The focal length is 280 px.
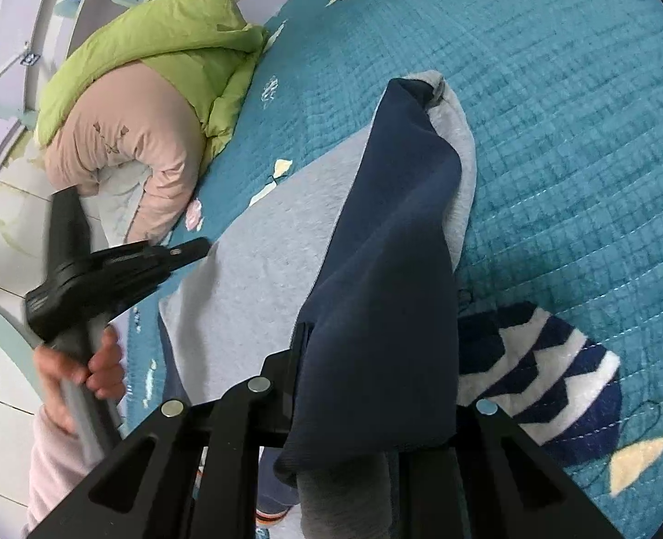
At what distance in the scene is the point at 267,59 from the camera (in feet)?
1.547

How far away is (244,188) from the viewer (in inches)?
15.05

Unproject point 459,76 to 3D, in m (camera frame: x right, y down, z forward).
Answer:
(0.089, -0.131, 0.146)

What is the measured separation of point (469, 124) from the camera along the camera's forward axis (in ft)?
0.451

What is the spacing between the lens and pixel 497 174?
12.3 cm

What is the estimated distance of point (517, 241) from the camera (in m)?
0.110

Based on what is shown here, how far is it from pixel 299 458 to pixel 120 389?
0.637ft

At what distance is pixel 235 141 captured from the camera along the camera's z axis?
1.497 ft

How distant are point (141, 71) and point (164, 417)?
23.44 inches

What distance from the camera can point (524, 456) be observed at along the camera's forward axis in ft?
0.153

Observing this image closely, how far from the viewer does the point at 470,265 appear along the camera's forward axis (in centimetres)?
12.5

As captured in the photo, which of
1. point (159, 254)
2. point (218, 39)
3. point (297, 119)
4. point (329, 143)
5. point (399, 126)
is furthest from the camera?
point (218, 39)

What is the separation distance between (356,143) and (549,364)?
19.3 centimetres

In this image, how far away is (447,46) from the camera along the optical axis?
6.20 inches

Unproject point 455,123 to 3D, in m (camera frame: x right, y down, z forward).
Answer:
(0.076, -0.088, 0.144)

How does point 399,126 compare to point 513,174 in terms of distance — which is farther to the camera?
point 399,126

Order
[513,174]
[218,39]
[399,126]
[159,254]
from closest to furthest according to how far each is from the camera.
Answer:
1. [513,174]
2. [399,126]
3. [159,254]
4. [218,39]

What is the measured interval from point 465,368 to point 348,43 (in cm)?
37.6

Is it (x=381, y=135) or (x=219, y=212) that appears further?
(x=219, y=212)

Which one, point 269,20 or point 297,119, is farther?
point 269,20

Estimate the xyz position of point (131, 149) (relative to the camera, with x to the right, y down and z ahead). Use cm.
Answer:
(-37.7, -22.5, 40.1)

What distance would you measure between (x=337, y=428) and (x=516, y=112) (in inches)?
6.75

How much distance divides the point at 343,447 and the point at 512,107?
17.8 cm
